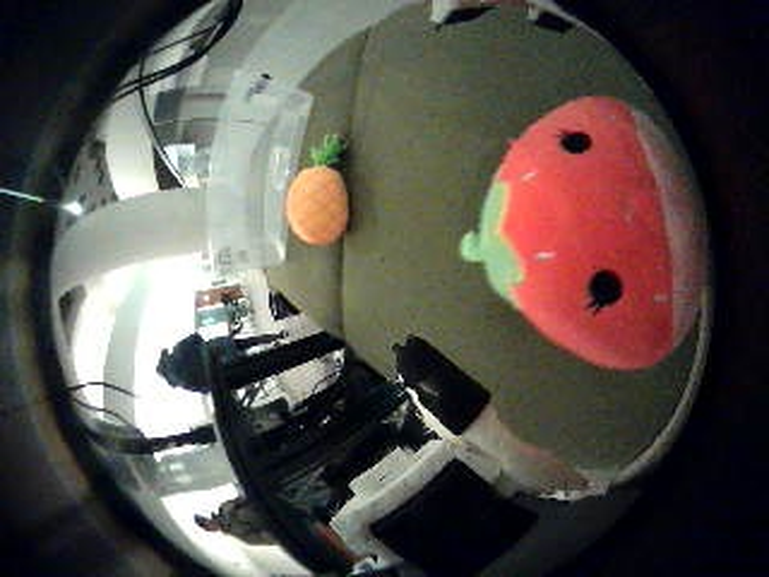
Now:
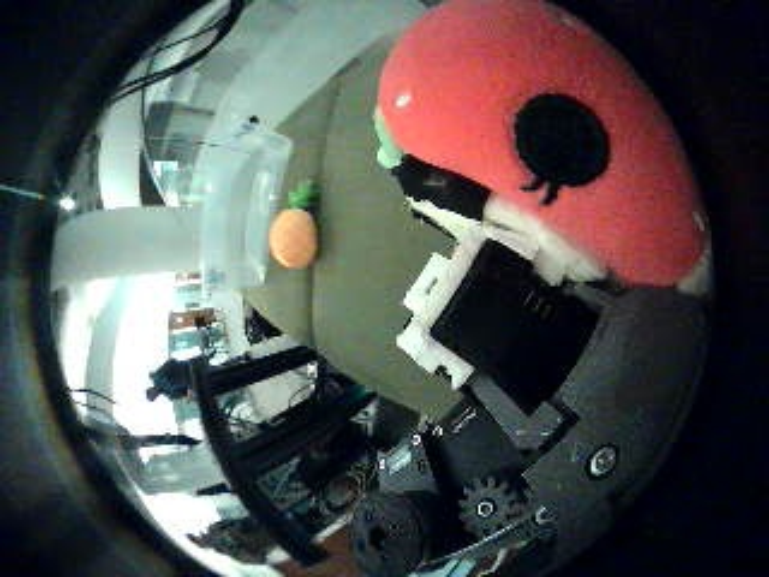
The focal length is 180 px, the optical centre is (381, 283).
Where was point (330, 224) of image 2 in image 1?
[365, 186]
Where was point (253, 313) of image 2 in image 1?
[277, 292]
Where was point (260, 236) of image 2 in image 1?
[279, 209]
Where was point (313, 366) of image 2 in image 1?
[340, 352]
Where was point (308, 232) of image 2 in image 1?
[336, 196]
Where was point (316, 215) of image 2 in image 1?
[345, 175]
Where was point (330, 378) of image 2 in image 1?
[358, 366]
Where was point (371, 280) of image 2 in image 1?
[426, 262]
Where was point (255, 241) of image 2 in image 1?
[274, 215]
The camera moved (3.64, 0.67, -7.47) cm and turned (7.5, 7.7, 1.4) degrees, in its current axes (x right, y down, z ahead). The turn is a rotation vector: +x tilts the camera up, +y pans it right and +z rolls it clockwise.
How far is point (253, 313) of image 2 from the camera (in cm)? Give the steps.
Same point in image 1: (277, 292)
Lens distortion: too large to triangulate
Estimated depth ≈ 155.5 cm
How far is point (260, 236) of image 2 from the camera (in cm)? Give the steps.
Same point in image 1: (279, 209)
Lens distortion: too large to triangulate
Estimated depth ≈ 41.0 cm
